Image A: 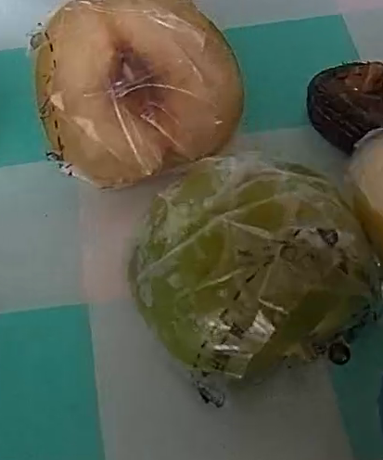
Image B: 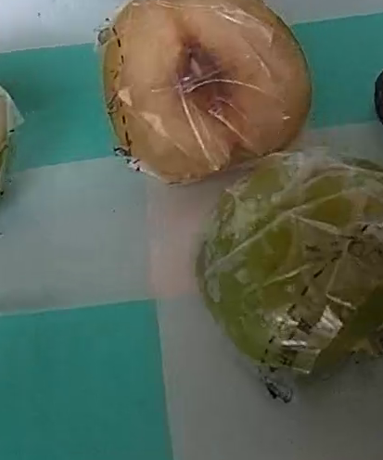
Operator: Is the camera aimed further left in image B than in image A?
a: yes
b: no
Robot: a
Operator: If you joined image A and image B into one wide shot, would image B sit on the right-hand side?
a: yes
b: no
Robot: b
